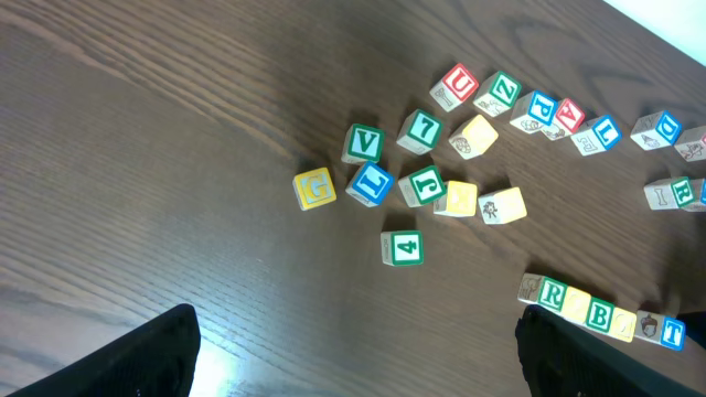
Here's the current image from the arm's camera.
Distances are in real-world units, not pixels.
Between pixel (564, 234) and pixel (634, 285), the distance is 11.2 centimetres.
Pixel (535, 185) and pixel (53, 264) differ in depth, and the closer of them is pixel (53, 264).
From the lens, pixel (409, 78) is about 37.3 centimetres away.
The distance between the lens and pixel (295, 84) is 34.5 centimetres.
The estimated depth of pixel (634, 285) from the camera is 41.3 centimetres.
